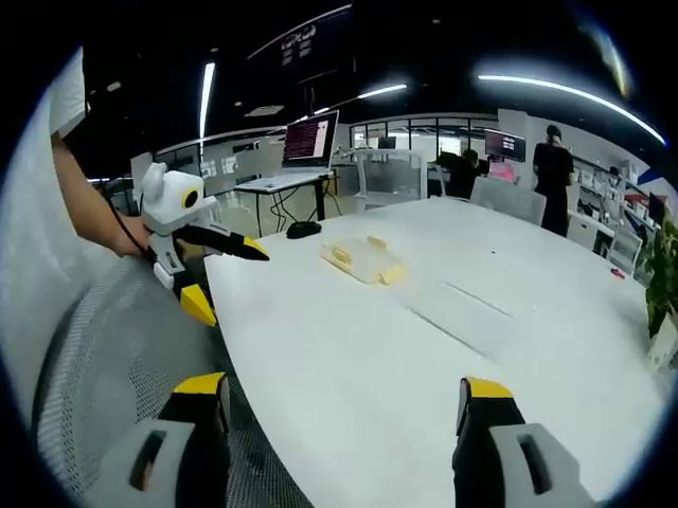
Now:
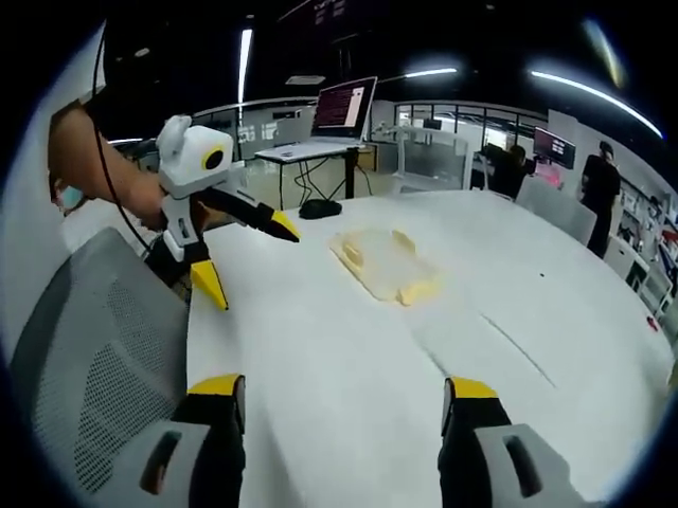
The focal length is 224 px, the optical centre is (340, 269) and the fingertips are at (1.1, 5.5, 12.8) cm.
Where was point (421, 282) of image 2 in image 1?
[394, 268]
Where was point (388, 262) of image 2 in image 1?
[368, 259]
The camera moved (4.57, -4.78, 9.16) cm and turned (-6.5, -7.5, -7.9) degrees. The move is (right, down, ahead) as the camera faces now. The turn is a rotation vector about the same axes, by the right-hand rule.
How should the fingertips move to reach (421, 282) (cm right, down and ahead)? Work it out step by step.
Match in image 1: (394, 268)
Lens distortion: small
Without the rotation = (394, 268) rotated by (6.5, 7.5, 7.9) degrees = (428, 252)
Parallax in y = 252 - 282 = -30 px
Pixels from centre = 252 - 269 = -17 px
Depth = (focal length * move down - pixels from centre * move ahead) / parallax = (224 * (-4.78) - (-17) * 9.16) / (-30) = (-1070.72 - (-155.72)) / (-30) = -915 / (-30) = 30.5 cm
Right of the camera ~ 11.5 cm
Down from the camera ~ 1.9 cm
Offset = (right, down, depth) - fingertips = (11.5, 1.9, 30.5) - (1.1, 5.5, 12.8) = (10.4, -3.6, 17.7) cm
Between the fingers? no
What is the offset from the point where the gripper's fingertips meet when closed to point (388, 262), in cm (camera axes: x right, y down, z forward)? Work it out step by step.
Match in image 1: (368, 259)
Lens distortion: small
Without the rotation = (368, 259) rotated by (6.5, 7.5, 7.9) degrees = (402, 239)
Parallax in y = 239 - 262 = -23 px
Pixels from centre = 239 - 269 = -30 px
Depth = (focal length * move down - pixels from centre * move ahead) / parallax = (224 * (-4.78) - (-30) * 9.16) / (-23) = (-1070.72 - (-274.8)) / (-23) = -795.92 / (-23) = 34.6 cm
Right of the camera = (x - centre x) * depth / focal length = (388 - 340) * 34.6 / 224 = 7.4 cm
Down from the camera = (y - centre y) * depth / focal length = (262 - 269) * 34.6 / 224 = -1.1 cm
Offset = (right, down, depth) - fingertips = (7.4, -1.1, 34.6) - (1.1, 5.5, 12.8) = (6.3, -6.6, 21.8) cm
Between the fingers? no
